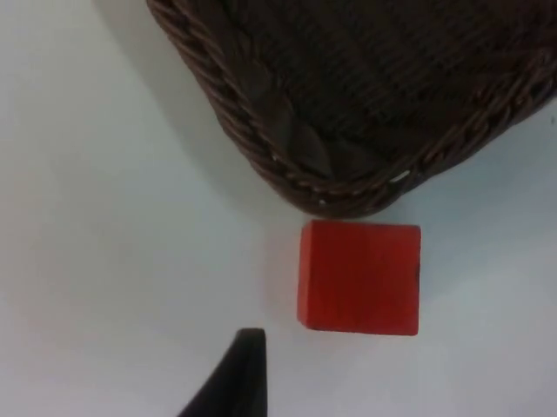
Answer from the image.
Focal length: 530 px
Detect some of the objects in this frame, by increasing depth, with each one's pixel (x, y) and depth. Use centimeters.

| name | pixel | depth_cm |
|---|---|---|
| red cube | [354, 277] | 22.9 |
| brown wicker basket | [345, 108] | 27.4 |

